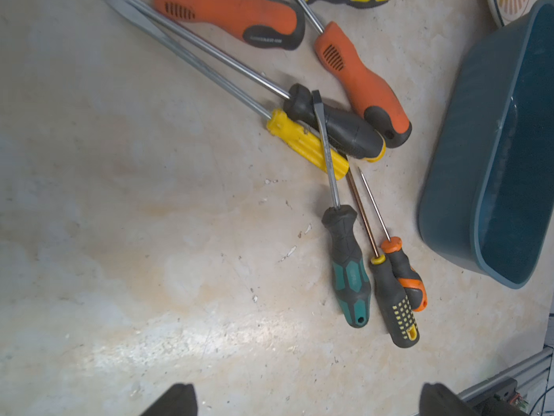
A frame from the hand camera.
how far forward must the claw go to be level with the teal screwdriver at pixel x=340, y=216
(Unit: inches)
4.7
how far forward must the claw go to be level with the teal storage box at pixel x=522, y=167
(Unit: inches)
10.4
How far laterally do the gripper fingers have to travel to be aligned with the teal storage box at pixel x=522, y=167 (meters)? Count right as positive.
+0.271
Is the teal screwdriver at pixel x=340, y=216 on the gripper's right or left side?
right
